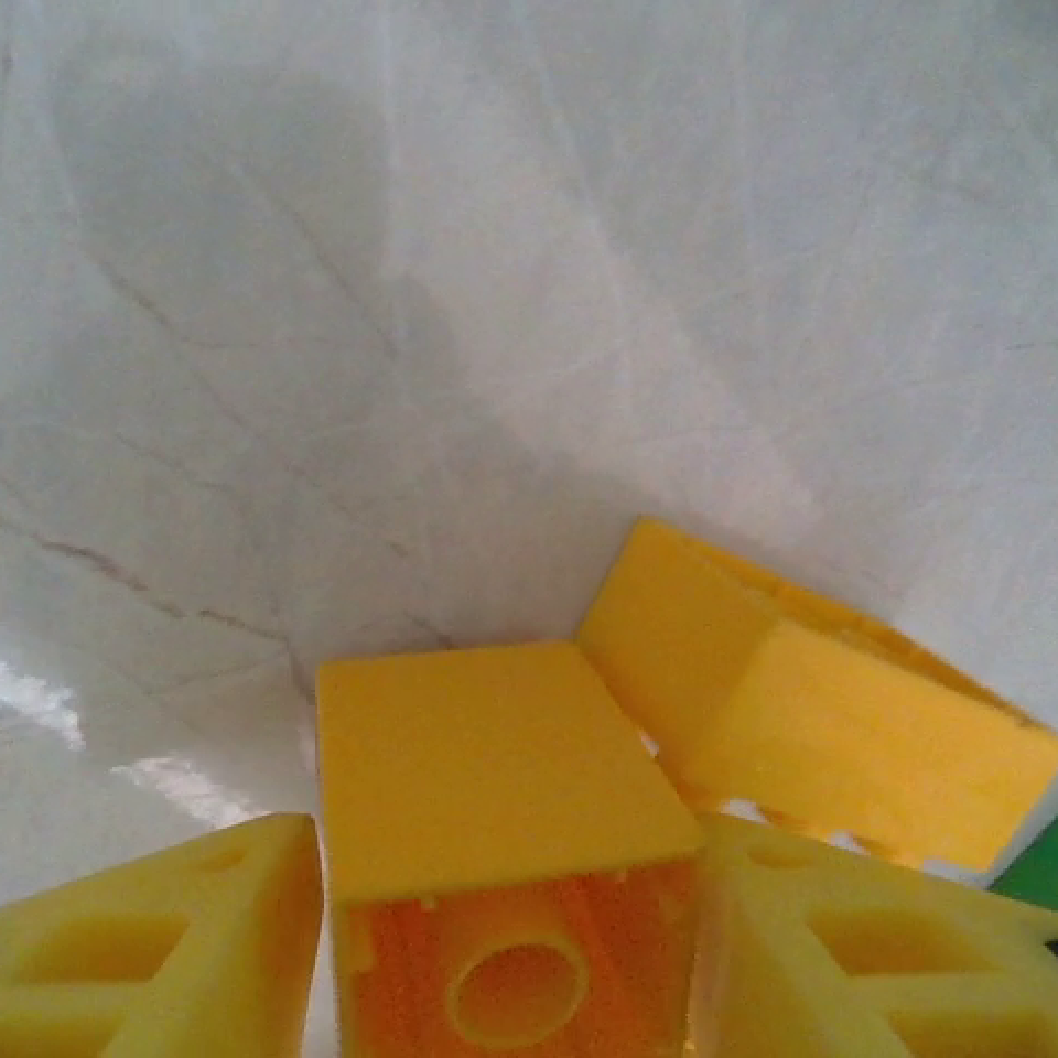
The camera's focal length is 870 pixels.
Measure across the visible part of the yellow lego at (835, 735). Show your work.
Real size ≈ 5.5 cm
Opposite edges: (585, 621), (1019, 819)
Size in the image = √((1019 - 585)² + (819 - 621)²) = 477 px
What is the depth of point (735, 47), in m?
0.093
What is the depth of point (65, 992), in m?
0.058
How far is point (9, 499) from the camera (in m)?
0.090
